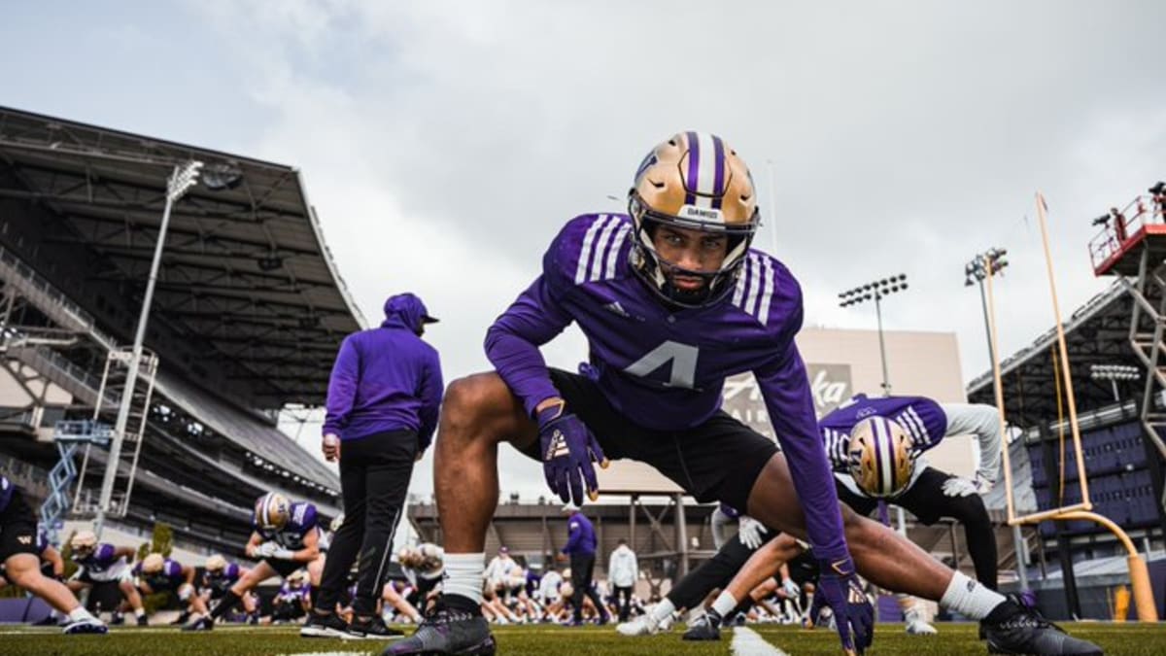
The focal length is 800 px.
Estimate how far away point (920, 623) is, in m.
7.16
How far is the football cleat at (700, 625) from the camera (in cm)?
563.7
